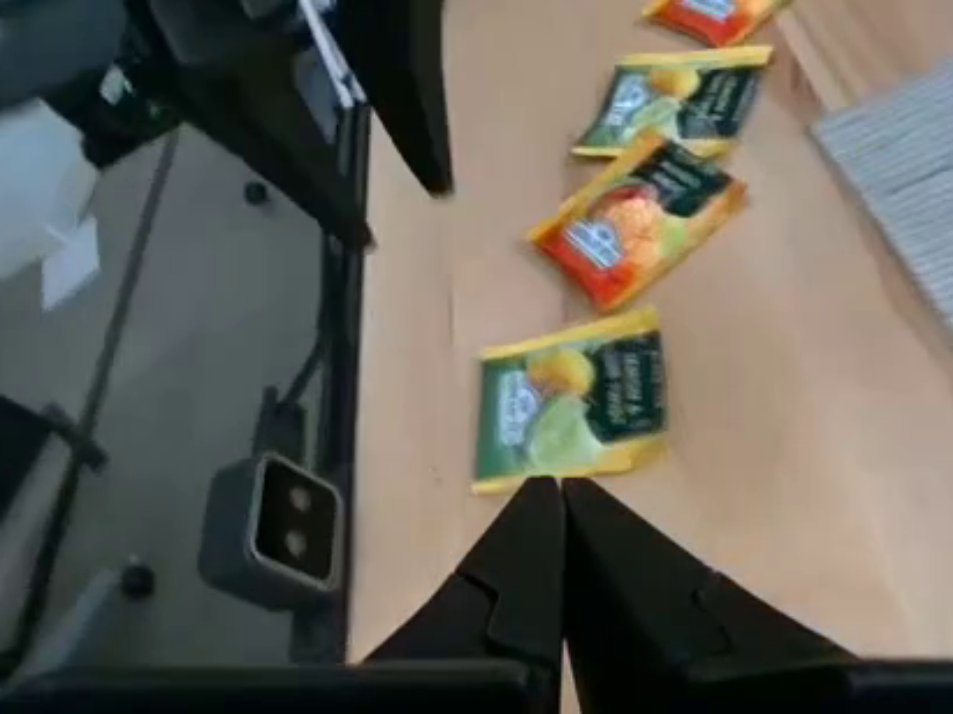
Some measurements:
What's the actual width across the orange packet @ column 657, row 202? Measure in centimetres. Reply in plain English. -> To grasp the orange packet @ column 657, row 202, the gripper must open about 7.5 centimetres.
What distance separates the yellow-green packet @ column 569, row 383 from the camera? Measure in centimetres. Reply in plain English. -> The distance between the lens and the yellow-green packet @ column 569, row 383 is 29.2 centimetres.
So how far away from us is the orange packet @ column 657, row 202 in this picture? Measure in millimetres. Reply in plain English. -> The orange packet @ column 657, row 202 has a depth from the camera of 318 millimetres.
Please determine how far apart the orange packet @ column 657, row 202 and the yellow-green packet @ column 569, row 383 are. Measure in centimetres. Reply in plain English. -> The direct distance between the orange packet @ column 657, row 202 and the yellow-green packet @ column 569, row 383 works out to 8.9 centimetres.
